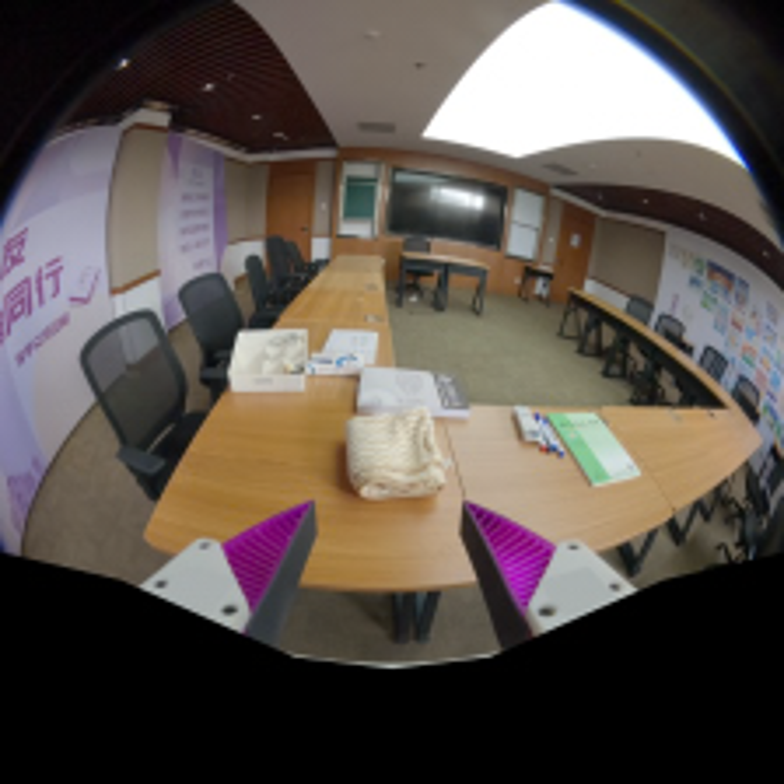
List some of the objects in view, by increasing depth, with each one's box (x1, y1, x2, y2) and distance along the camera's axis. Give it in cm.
- cream knitted blanket: [346, 410, 448, 500]; 55.7 cm
- green booklet: [550, 413, 640, 486]; 69.7 cm
- white book: [357, 368, 469, 416]; 79.6 cm
- white box: [228, 329, 308, 392]; 83.0 cm
- white book: [322, 329, 378, 364]; 108.6 cm
- black mesh chair: [178, 273, 245, 402]; 137.2 cm
- black mesh chair: [245, 256, 287, 329]; 226.7 cm
- black mesh chair: [266, 234, 308, 301]; 243.2 cm
- purple banner: [158, 133, 228, 329]; 272.4 cm
- black mesh chair: [287, 242, 322, 280]; 308.5 cm
- black mesh chair: [602, 294, 654, 378]; 332.4 cm
- wooden door: [266, 161, 315, 259]; 460.4 cm
- black mesh chair: [402, 234, 438, 298]; 462.6 cm
- black television screen: [388, 168, 508, 248]; 484.2 cm
- wooden door: [550, 203, 595, 304]; 533.4 cm

